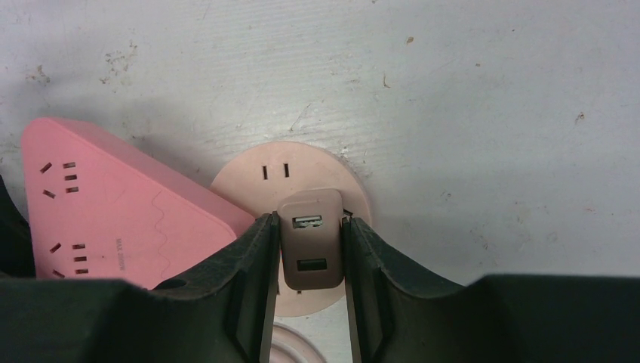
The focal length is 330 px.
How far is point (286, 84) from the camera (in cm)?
21.3
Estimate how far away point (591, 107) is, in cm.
18.3
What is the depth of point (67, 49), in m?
0.241
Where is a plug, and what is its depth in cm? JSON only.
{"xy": [308, 246], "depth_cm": 13.5}
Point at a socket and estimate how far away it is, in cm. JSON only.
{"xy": [317, 162], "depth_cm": 18.2}
